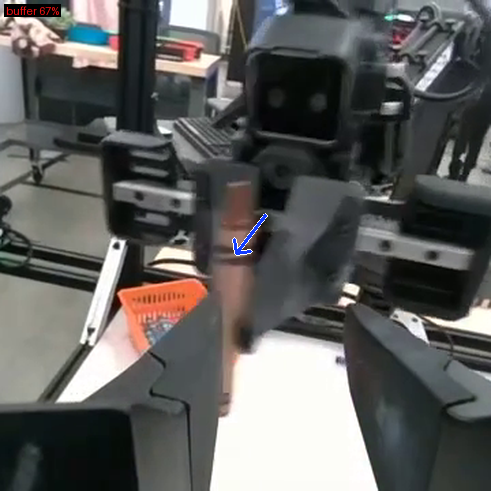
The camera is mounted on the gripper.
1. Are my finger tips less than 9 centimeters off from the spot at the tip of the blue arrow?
yes
